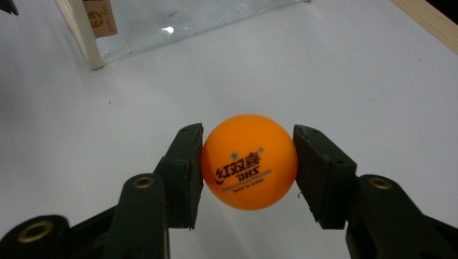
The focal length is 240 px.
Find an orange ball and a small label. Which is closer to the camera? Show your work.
Orange ball: pixel (248, 160), depth ≈ 6.9 cm
Small label: pixel (105, 27), depth ≈ 17.6 cm
Compare the depths: 6.9 < 17.6
Closer to the camera: orange ball
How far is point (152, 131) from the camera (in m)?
0.180
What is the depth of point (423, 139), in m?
0.207
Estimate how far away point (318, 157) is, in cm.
7.3
